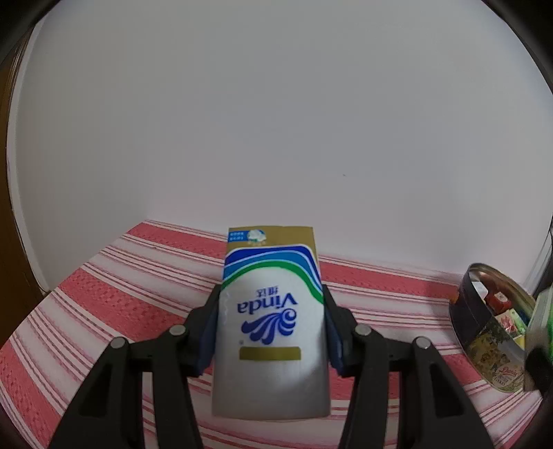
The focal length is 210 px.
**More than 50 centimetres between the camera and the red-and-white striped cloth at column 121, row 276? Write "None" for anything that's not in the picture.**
Nope

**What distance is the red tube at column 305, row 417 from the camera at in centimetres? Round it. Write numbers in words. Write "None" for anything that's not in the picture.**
None

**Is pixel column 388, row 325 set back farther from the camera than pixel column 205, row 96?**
Nope

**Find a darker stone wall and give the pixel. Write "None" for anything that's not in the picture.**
None

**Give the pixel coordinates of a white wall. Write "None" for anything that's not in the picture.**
column 277, row 121

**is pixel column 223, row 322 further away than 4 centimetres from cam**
Yep

